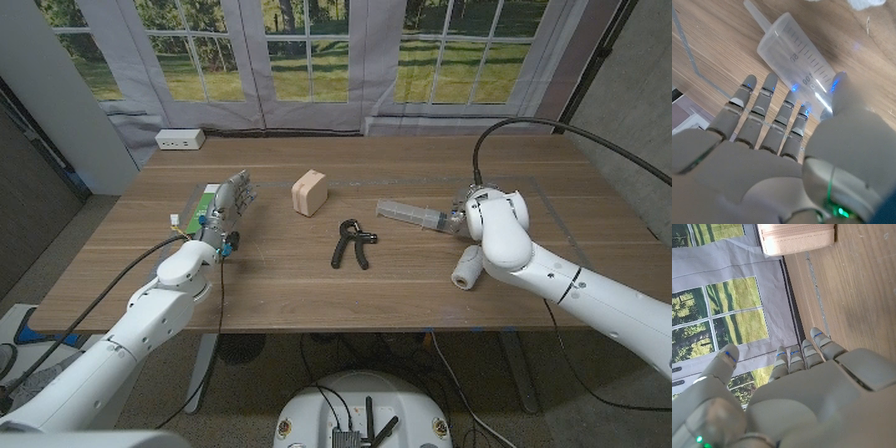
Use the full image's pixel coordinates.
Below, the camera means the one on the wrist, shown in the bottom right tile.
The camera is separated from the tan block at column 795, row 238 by 17.7 cm.
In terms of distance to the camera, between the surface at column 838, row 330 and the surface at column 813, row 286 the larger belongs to the surface at column 813, row 286.
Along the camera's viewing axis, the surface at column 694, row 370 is 51.8 cm out.
